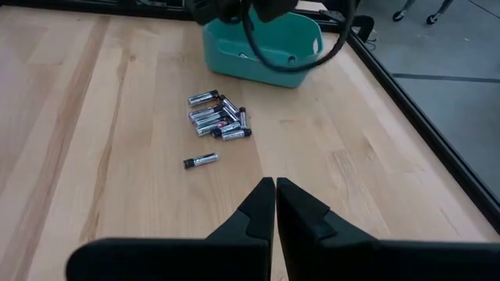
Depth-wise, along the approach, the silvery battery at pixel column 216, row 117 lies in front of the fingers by 260 mm.
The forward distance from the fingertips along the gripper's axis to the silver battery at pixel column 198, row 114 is 259 mm.
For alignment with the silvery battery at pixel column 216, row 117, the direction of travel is left.
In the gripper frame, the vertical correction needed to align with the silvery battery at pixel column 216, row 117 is 39 mm down.
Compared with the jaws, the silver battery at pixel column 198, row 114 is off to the left.
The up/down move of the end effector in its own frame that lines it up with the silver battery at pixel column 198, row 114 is 34 mm down.
